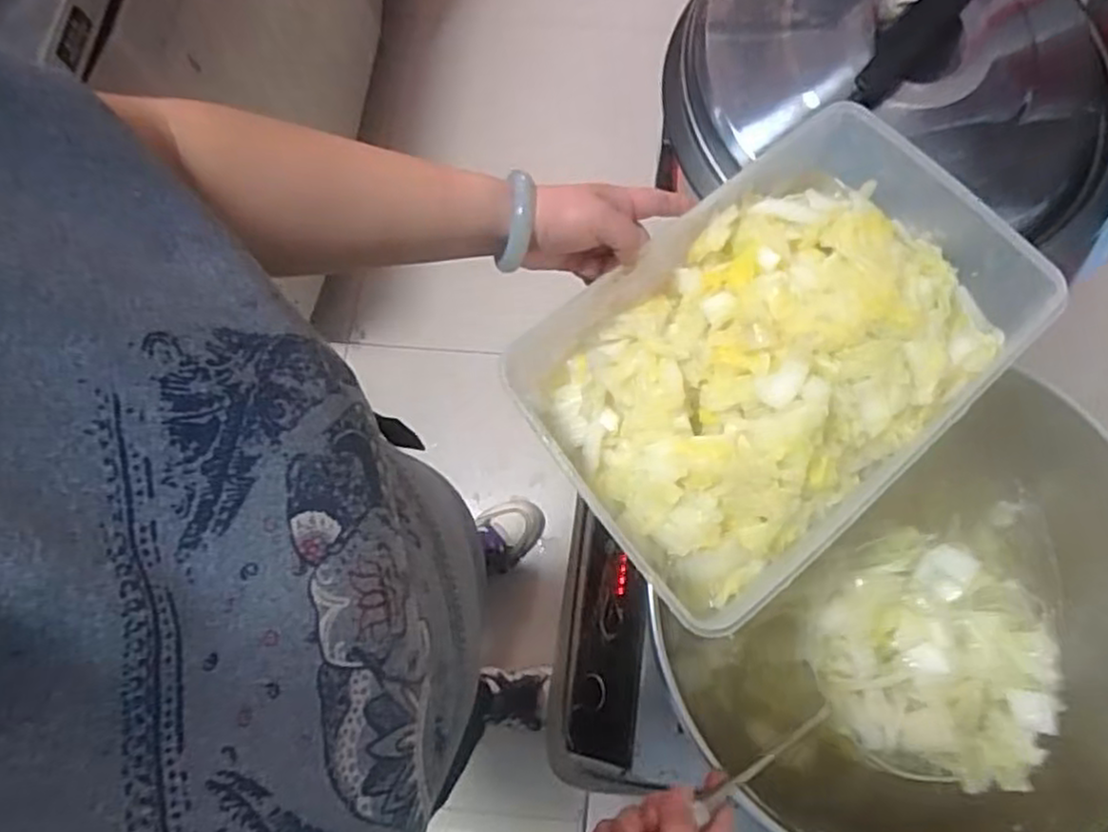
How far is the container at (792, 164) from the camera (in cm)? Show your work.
Endpoints: (594, 516), (969, 191)
Real span ≈ 36.9 cm
Apparent span = √((969 - 594)² + (516 - 191)²) = 496 px
Focal length ≈ 730 px
Distance from the camera = focal length · real span / apparent span = 730 · 36.9 / 496 = 54.3 cm
